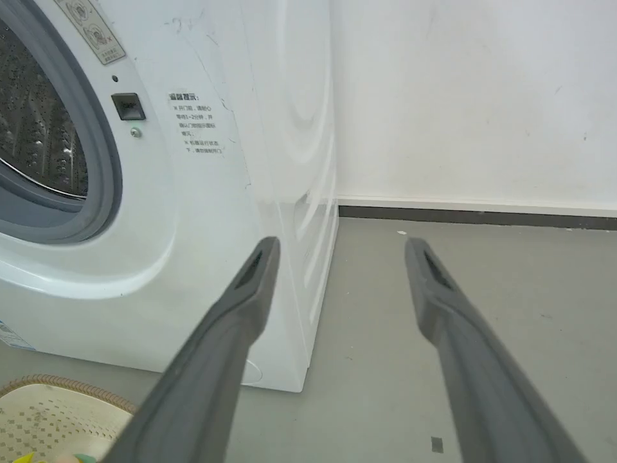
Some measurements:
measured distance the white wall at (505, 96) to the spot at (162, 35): 69 centimeters
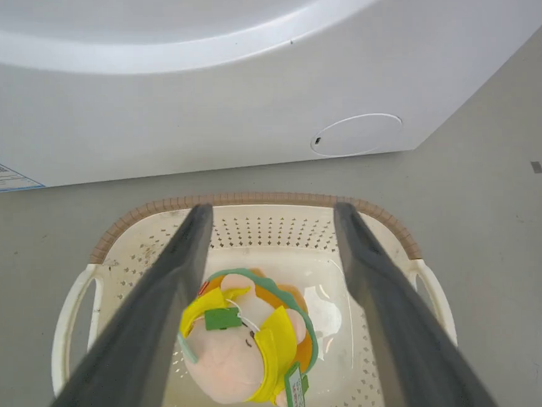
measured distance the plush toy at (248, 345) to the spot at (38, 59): 27 centimeters
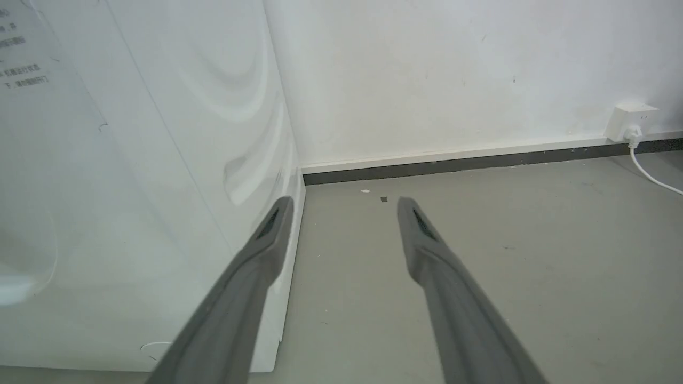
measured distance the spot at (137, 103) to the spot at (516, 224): 71 centimeters
